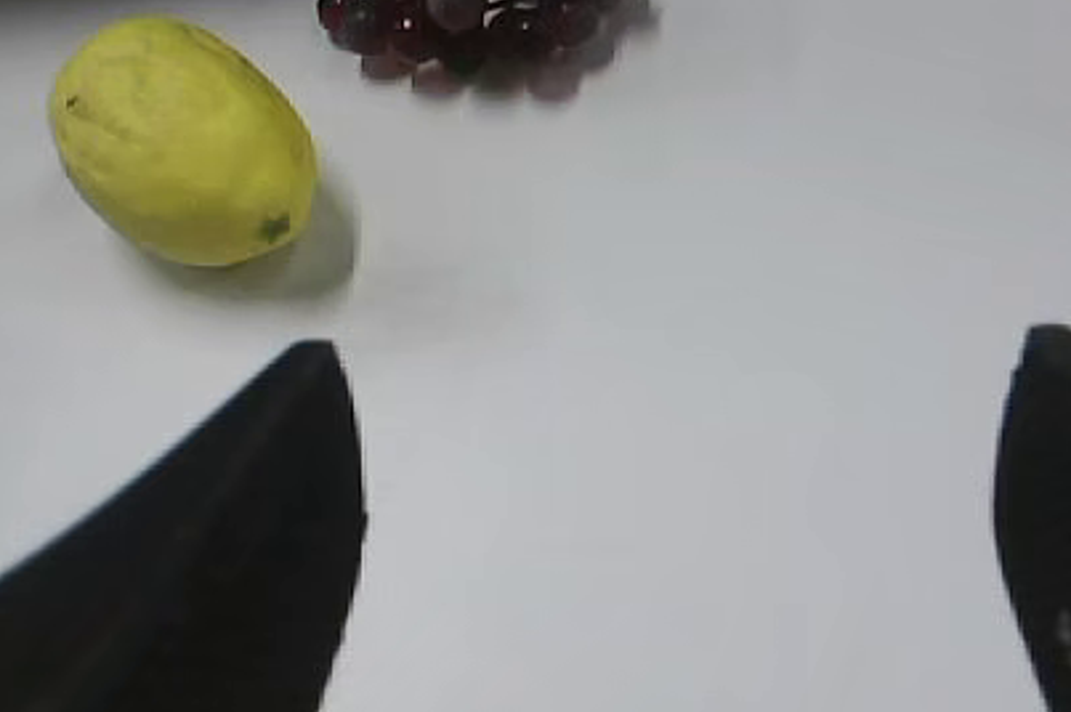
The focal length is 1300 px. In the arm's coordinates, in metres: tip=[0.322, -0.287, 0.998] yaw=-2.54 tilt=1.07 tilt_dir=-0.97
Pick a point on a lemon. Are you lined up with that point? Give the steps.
Lemon: pixel (179, 142)
Spot straight below the gripper: below the picture
Gap right in the picture ≈ -0.136 m
Gap up in the picture ≈ 0.176 m
Picture right, in the arm's axes = (cos(yaw), sin(yaw)) = (cos(-2.54), sin(-2.54)) = (-0.824, -0.566)
Picture up, in the arm's axes = (-sin(yaw), cos(yaw)) = (0.566, -0.824)
Move = gap right × picture right + gap up × picture up = -0.136 × (-0.824, -0.566) + 0.176 × (0.566, -0.824) = (0.212, -0.068) m
Goal = tip + move = (0.322, -0.287) + (0.212, -0.068) = (0.534, -0.355) m
Length of the move = √(0.212² + (-0.068)²) = 0.223 m
Lined up (within 0.02 m)? 0.223 ≥ 0.02, so no
